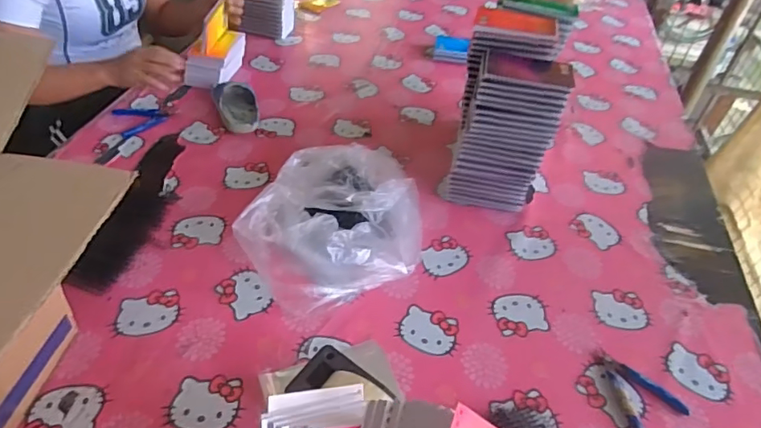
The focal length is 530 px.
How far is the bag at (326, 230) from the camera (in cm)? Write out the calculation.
Opposite edges: (231, 227), (421, 227)
True size ≈ 29.9 cm
Size in pixels = 421 - 231 = 190 px
Depth = focal length · true size / size in pixels = 530 · 29.9 / 190 = 83.4 cm
